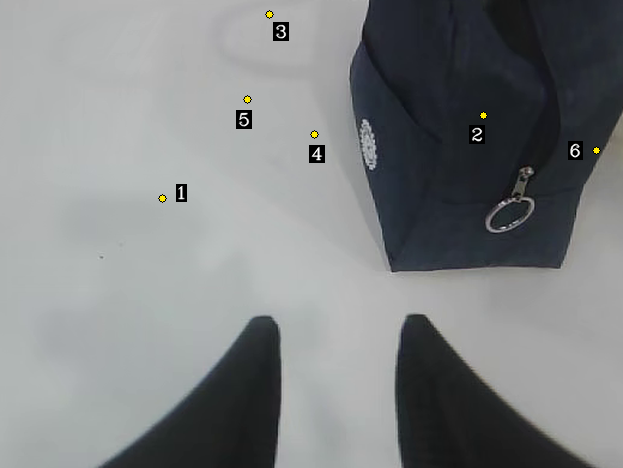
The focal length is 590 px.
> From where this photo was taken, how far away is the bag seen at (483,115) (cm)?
roughly 30.8 cm
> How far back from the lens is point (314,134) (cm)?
roughly 48.9 cm
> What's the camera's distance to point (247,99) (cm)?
roughly 51.1 cm
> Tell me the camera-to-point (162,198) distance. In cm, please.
roughly 45.4 cm
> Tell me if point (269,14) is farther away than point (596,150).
yes
